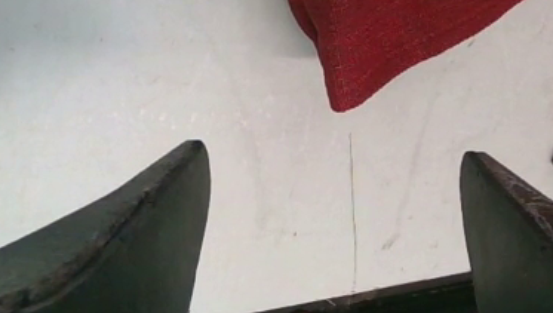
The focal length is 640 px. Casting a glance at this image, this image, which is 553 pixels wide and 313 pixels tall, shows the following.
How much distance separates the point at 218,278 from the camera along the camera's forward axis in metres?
0.23

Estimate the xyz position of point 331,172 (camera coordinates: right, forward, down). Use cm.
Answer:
(2.1, 23.6, 0.6)

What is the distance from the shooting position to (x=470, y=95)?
0.831 ft

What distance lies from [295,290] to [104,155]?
0.10m

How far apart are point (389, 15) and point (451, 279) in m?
0.16

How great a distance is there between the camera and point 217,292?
23.5cm

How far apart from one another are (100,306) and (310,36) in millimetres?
128

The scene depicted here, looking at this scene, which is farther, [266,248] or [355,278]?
[355,278]

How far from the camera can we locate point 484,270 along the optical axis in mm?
124

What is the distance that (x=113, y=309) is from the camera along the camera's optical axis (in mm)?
91

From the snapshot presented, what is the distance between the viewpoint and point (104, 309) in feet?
0.29

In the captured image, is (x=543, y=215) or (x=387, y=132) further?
(x=387, y=132)

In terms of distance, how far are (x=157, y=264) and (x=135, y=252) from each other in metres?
0.01

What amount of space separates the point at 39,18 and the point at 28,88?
19 millimetres

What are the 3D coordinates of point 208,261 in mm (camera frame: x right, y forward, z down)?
(-22, 226, 35)

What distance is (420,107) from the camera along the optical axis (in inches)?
9.54

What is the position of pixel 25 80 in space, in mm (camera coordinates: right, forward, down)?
(-64, 170, -20)

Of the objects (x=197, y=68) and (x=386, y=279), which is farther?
(x=386, y=279)

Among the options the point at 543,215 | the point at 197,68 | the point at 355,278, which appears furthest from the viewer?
the point at 355,278

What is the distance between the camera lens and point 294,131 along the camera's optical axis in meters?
0.22

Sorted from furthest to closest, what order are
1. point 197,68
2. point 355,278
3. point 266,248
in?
point 355,278
point 266,248
point 197,68

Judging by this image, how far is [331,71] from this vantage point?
0.620 feet

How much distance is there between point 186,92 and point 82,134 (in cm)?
3.1
